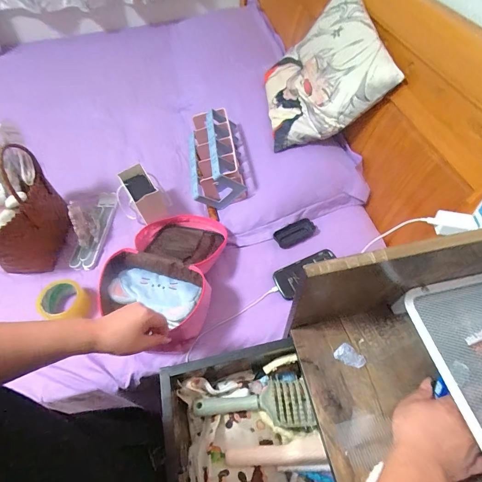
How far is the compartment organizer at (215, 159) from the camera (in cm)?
87.5
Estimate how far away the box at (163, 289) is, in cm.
73.4
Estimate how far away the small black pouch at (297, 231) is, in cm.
81.0
